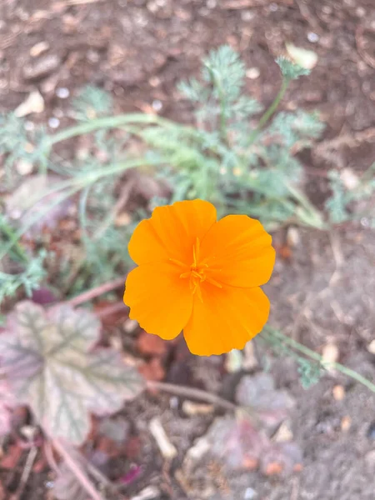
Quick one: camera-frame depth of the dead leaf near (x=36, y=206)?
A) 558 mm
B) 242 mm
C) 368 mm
C
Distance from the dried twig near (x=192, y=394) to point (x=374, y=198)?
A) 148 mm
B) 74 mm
A
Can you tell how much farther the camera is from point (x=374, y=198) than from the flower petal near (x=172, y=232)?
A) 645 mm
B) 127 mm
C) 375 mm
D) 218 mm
B
